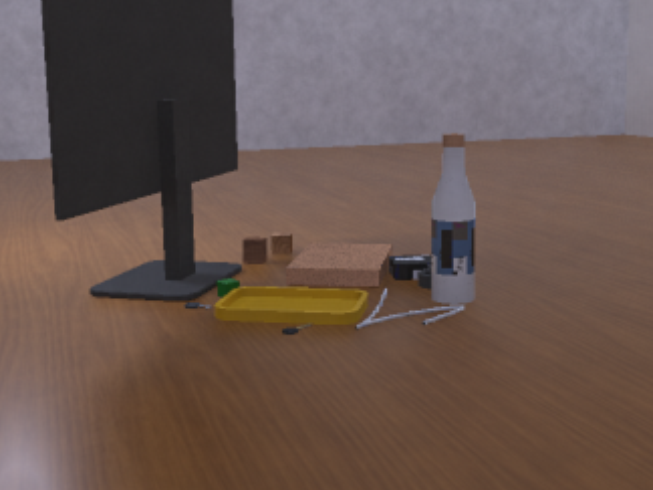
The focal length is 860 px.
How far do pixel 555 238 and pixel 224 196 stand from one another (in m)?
0.974

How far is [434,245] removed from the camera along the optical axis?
3.911 ft

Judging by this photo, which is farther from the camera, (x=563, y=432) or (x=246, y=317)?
(x=246, y=317)

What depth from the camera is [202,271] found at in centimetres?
137.3

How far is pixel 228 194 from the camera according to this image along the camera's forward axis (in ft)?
7.672

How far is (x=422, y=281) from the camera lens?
1.281 meters

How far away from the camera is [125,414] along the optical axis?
823mm

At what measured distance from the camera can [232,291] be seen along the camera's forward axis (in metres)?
1.218

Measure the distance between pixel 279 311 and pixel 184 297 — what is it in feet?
0.594

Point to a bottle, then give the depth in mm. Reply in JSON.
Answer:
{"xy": [452, 228], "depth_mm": 1169}

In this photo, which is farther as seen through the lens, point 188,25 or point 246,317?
point 188,25

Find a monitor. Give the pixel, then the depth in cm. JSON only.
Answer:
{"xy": [127, 83], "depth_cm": 118.5}

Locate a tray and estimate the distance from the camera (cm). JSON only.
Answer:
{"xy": [293, 301], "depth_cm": 120.7}

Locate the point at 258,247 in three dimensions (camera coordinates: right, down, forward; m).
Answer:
(-0.114, 0.003, 1.458)

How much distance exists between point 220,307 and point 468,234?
0.348m

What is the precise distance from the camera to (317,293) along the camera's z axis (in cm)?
122.1

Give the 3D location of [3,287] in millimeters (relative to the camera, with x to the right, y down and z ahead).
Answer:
(-495, 64, 1332)

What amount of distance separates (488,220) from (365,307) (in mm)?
759

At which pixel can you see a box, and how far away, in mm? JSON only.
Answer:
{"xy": [339, 265], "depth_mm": 1320}

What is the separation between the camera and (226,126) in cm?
153.1
